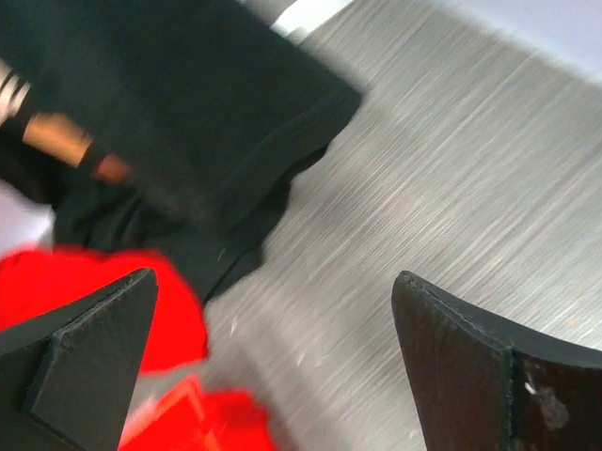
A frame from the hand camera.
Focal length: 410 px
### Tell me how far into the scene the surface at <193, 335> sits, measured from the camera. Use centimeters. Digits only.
36.6

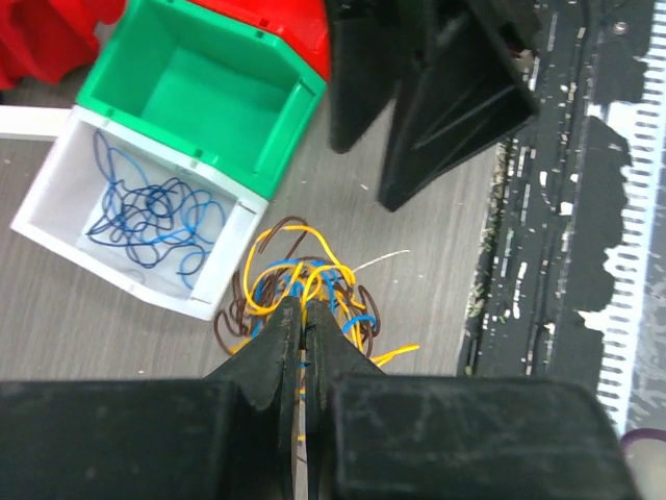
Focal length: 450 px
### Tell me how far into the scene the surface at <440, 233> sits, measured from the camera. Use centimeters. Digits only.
42.0

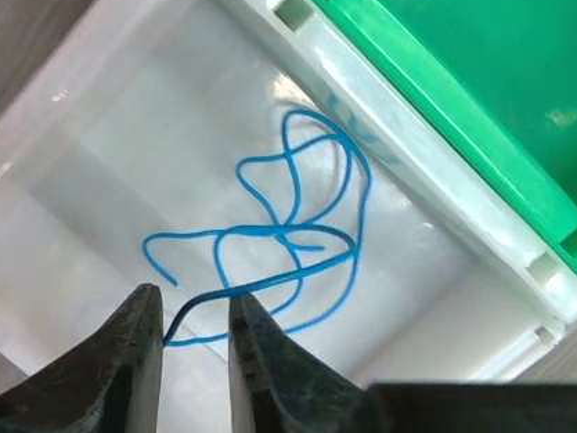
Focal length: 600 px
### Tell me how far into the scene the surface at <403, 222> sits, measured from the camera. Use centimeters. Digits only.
23.3

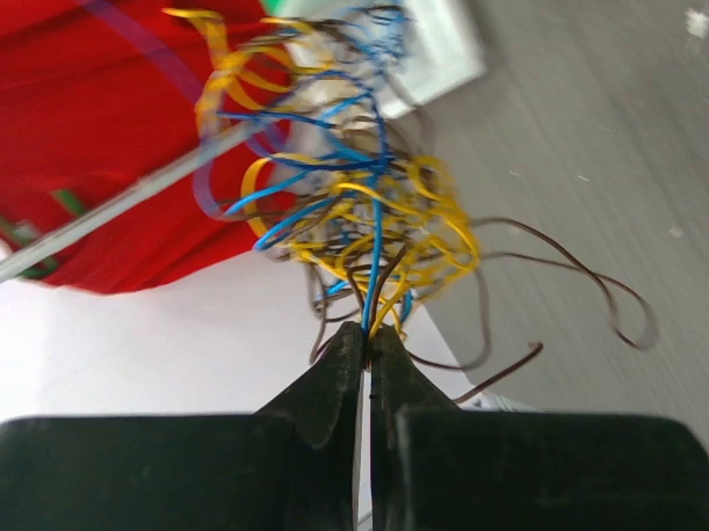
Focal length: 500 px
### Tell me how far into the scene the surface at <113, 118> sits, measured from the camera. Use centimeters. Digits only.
49.6

